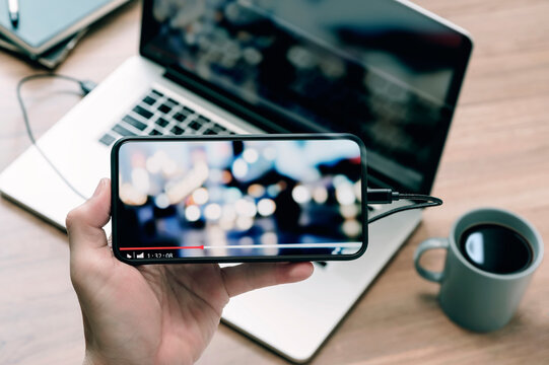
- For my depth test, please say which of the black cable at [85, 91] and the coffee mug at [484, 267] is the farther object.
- The black cable is further away.
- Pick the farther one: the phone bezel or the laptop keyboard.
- Probably the laptop keyboard.
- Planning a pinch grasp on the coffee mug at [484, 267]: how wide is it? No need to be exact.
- 9 centimeters or so.
